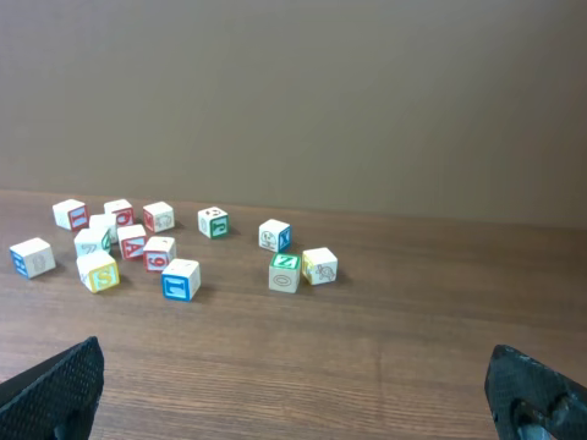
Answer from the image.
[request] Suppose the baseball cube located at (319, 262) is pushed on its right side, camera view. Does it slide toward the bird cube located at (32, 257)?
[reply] Yes.
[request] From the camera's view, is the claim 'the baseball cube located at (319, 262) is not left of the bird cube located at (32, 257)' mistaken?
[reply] No.
